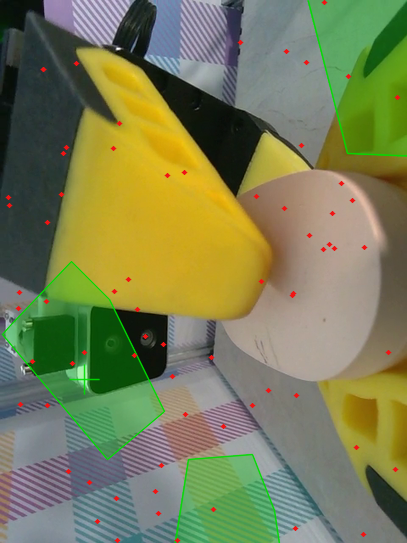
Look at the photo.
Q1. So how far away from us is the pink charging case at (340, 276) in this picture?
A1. It's about 2.0 inches away.

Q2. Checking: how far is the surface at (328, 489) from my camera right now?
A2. About 18.8 inches.

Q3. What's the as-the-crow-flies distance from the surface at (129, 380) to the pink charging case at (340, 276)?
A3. I'd say 4.8 inches.

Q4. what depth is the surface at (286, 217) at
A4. Its depth is about 2.5 inches.

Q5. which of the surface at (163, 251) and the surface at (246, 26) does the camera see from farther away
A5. The surface at (246, 26) is farther.

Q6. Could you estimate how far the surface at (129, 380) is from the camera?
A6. That's 5.9 inches.

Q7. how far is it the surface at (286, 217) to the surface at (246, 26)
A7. My estimate is 23.7 inches.

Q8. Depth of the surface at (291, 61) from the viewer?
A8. Roughly 17.5 inches.

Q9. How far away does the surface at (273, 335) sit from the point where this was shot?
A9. That's 2.6 inches.

